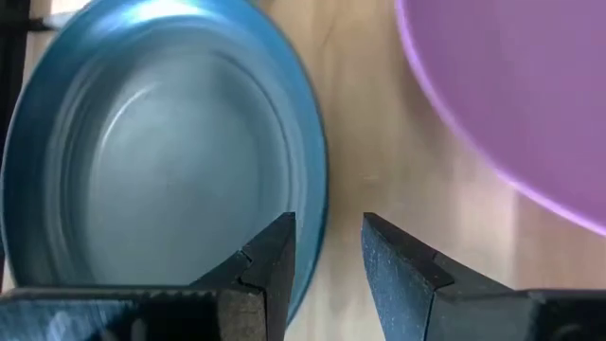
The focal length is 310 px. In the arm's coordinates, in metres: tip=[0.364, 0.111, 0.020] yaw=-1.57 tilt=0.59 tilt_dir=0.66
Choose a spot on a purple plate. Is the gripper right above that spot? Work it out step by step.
Purple plate: pixel (507, 56)
Spot straight below the gripper: (353, 222)
Offset right in the picture ≈ 0.063 m
Offset up in the picture ≈ 0.064 m
Picture right, in the arm's axes = (cos(yaw), sin(yaw)) = (cos(-1.57), sin(-1.57)) = (0.001, -1.000)
Picture up, in the arm's axes = (-sin(yaw), cos(yaw)) = (1.000, 0.001)
Move = offset right × picture right + offset up × picture up = 0.063 × (0.001, -1.000) + 0.064 × (1.000, 0.001) = (0.064, -0.063) m
New position = tip + move = (0.364, 0.111) + (0.064, -0.063) = (0.428, 0.048) m
Distance to move = √(0.064² + (-0.063)²) = 0.090 m
Lined up (within 0.02 m)? 0.090 ≥ 0.02, so no
